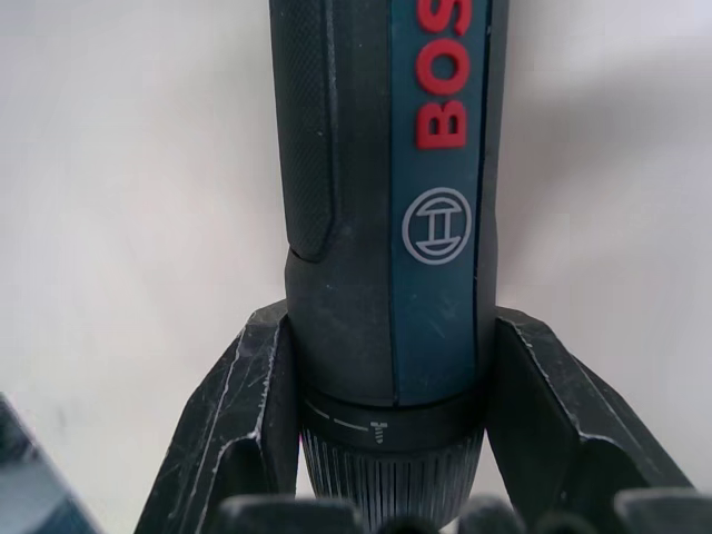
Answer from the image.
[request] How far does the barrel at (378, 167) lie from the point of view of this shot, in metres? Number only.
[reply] 0.060
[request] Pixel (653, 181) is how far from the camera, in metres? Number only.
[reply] 0.093
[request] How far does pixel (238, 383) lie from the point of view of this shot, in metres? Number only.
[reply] 0.065
